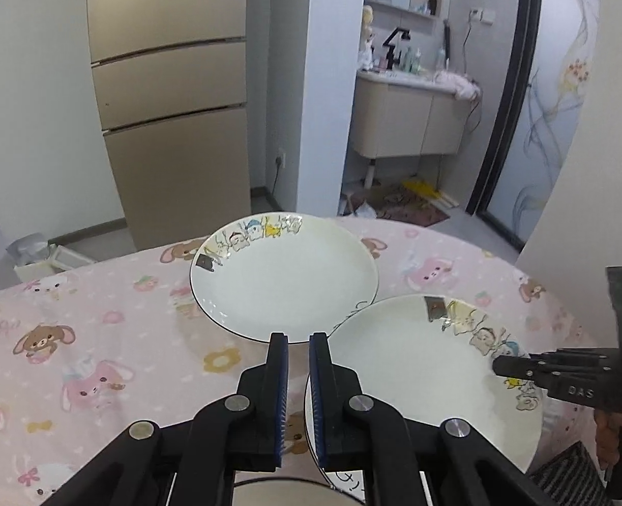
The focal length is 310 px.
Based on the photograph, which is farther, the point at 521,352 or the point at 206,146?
the point at 206,146

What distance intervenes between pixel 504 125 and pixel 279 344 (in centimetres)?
203.1

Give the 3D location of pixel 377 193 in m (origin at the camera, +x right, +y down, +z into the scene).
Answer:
(0.454, -0.406, 2.071)

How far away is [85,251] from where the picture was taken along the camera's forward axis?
140.1cm

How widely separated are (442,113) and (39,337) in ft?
6.012

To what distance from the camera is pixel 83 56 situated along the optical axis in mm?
935

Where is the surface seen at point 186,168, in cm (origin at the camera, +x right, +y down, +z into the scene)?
(-45.5, -31.5, 105.8)

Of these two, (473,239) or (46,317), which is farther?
(473,239)

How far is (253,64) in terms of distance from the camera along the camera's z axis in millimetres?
1381

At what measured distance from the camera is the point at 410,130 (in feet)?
4.869

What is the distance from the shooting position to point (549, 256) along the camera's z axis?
17.35 inches

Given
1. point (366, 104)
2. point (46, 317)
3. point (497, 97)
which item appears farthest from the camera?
point (497, 97)

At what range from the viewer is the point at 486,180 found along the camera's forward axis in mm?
1793

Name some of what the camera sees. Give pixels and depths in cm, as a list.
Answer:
- pink cartoon tablecloth [69, 350]: 24.9 cm
- lone plate [283, 284]: 35.8 cm

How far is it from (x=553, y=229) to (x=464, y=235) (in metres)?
1.465

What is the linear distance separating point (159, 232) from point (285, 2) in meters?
1.149

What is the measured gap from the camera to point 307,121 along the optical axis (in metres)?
1.239

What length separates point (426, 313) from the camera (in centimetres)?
27.5
